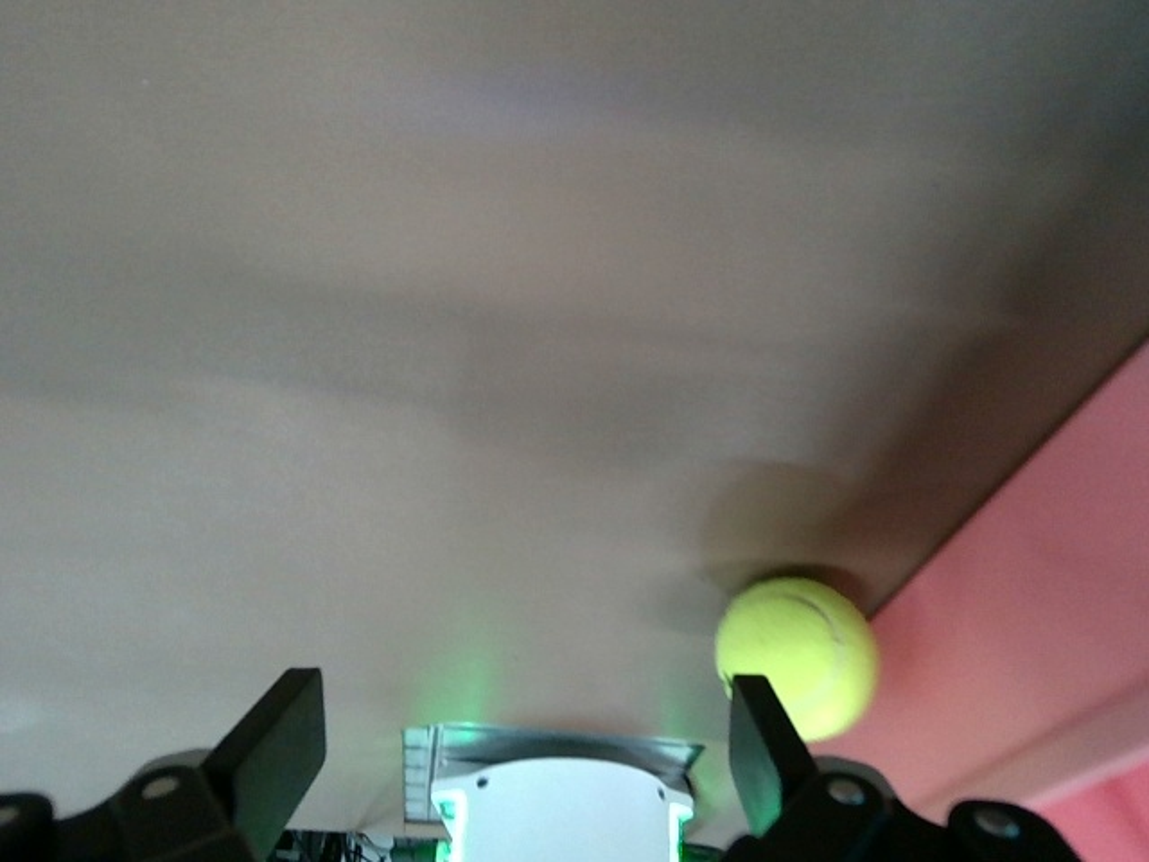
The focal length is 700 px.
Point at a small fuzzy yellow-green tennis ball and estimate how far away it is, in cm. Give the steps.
Position in the image: (799, 656)
Edge pixels: (725, 611), (873, 695)
Size in the image = sqrt((873 - 725)^2 + (695 - 611)^2) = 170 px
Physical size: about 6.8 cm
Depth = focal length * physical size / size in the image = 700 * 6.8 / 170 = 28.0 cm
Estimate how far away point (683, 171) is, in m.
0.17
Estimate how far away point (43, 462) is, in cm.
24.7
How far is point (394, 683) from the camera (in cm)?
38.0
